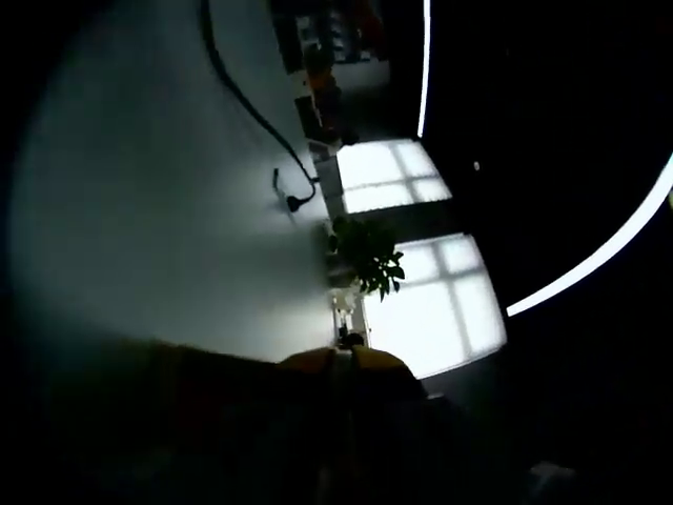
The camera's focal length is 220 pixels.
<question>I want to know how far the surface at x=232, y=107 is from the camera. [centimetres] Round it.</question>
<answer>Close to 20 centimetres.</answer>
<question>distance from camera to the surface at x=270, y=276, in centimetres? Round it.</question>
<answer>Roughly 27 centimetres.</answer>
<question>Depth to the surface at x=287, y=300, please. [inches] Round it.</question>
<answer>The depth is 13 inches.</answer>
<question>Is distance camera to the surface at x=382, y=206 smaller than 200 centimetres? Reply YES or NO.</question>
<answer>NO</answer>
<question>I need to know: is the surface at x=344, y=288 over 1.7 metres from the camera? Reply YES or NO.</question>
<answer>NO</answer>
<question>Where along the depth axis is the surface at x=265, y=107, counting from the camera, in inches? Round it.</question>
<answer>That's 13 inches.</answer>
